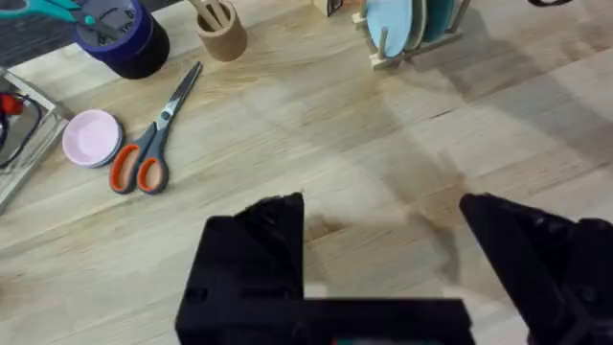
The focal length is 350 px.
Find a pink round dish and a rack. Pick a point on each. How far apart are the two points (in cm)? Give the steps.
Pink round dish: at (93, 137), depth: about 47.9 cm
Rack: at (385, 61), depth: about 46.3 cm
Offset across the image: about 40.9 cm
Depth offset = 47.9 - 46.3 = 1.6 cm
Distance = sqrt(offset across the image^2 + depth offset^2) = sqrt(40.9^2 + 1.6^2) = 40.9 cm
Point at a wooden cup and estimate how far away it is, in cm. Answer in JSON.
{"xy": [220, 28], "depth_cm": 46.8}
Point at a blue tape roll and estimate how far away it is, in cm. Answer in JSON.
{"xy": [119, 28], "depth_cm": 44.5}
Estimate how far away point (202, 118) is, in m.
0.483
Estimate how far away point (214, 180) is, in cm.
46.0
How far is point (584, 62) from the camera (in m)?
0.448
